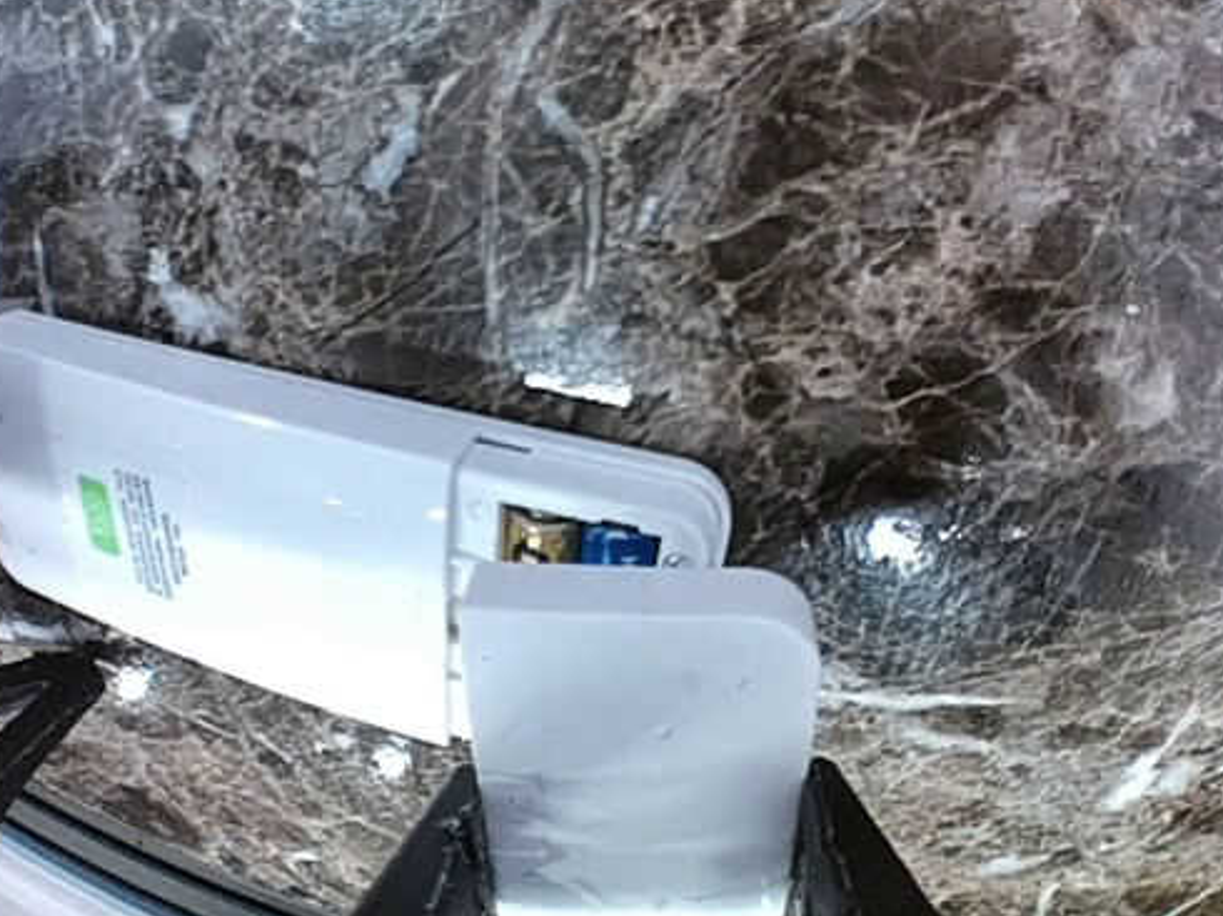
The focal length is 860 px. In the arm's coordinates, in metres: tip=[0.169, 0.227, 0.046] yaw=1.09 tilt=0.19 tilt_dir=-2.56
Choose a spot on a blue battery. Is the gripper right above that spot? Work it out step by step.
Blue battery: pixel (615, 545)
Going straight down, the gripper lands at: (641, 800)
Offset right in the image: about -0.007 m
Offset up in the image: about 0.022 m
Image right, in the arm's axes = (cos(yaw), sin(yaw)) = (cos(1.09), sin(1.09)) = (0.462, 0.887)
Image up, in the arm's axes = (-sin(yaw), cos(yaw)) = (-0.887, 0.462)
Move = offset right * image right + offset up * image up = -0.007 * (0.462, 0.887) + 0.022 * (-0.887, 0.462) = (-0.023, 0.004) m
New position = tip + move = (0.169, 0.227) + (-0.023, 0.004) = (0.146, 0.231) m
Length of the move = sqrt((-0.023)^2 + 0.004^2) = 0.023 m
Lined up (within 0.02 m)? 0.023 >= 0.02, so no
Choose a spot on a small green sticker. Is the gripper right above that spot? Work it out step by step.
Small green sticker: pixel (98, 502)
Going straight down, the gripper lands at: (641, 800)
Offset right in the image: about -0.094 m
Offset up in the image: about 0.019 m
Image right, in the arm's axes = (cos(yaw), sin(yaw)) = (cos(1.09), sin(1.09)) = (0.462, 0.887)
Image up, in the arm's axes = (-sin(yaw), cos(yaw)) = (-0.887, 0.462)
Move = offset right * image right + offset up * image up = -0.094 * (0.462, 0.887) + 0.019 * (-0.887, 0.462) = (-0.060, -0.075) m
New position = tip + move = (0.169, 0.227) + (-0.060, -0.075) = (0.109, 0.152) m
Length of the move = sqrt((-0.060)^2 + (-0.075)^2) = 0.096 m
Lined up (within 0.02 m)? 0.096 >= 0.02, so no
